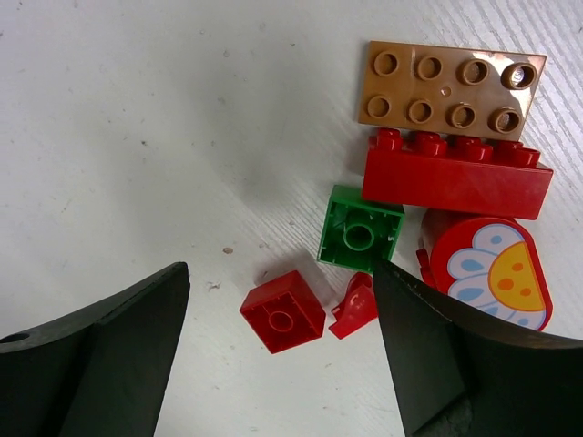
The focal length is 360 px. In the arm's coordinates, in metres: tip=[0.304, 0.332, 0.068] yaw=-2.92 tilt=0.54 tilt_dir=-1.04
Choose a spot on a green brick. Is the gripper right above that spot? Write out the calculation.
Green brick: pixel (361, 231)
Where the gripper would land: (296, 232)
Gap right in the image: about 0.032 m
Gap up in the image: about 0.009 m
Image right, in the arm's axes = (cos(yaw), sin(yaw)) = (cos(-2.92), sin(-2.92)) = (-0.976, -0.220)
Image up, in the arm's axes = (-sin(yaw), cos(yaw)) = (0.220, -0.976)
Move = gap right * image right + gap up * image up = 0.032 * (-0.976, -0.220) + 0.009 * (0.220, -0.976) = (-0.029, -0.016) m
Target = tip + move = (0.304, 0.332) + (-0.029, -0.016) = (0.275, 0.316) m
Distance to move = sqrt((-0.029)^2 + (-0.016)^2) = 0.033 m
Lined up (within 0.02 m)? 0.033 >= 0.02, so no
